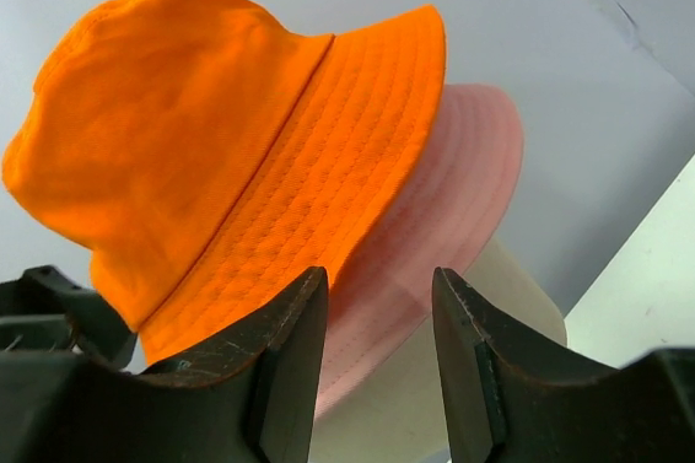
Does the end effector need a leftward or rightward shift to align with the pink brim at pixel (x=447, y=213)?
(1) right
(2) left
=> 1
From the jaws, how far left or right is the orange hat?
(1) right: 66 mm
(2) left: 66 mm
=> 2
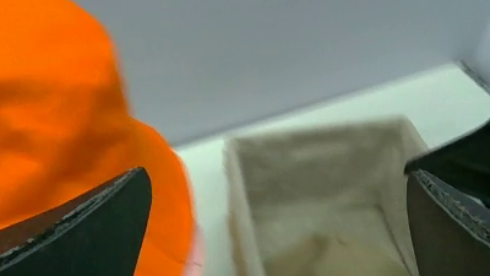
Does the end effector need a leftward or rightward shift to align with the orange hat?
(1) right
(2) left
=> 2
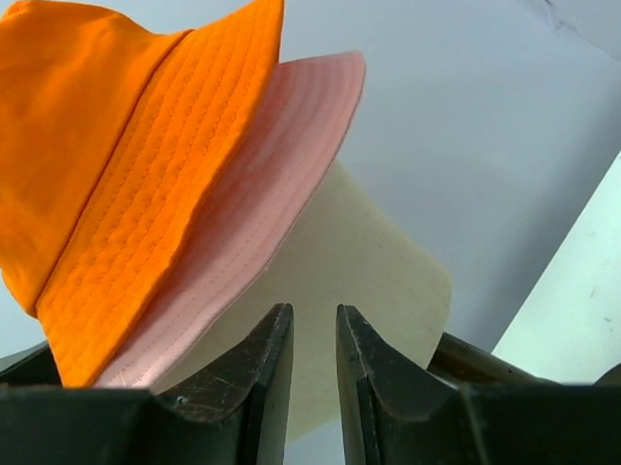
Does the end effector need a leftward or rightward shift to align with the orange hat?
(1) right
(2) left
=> 2
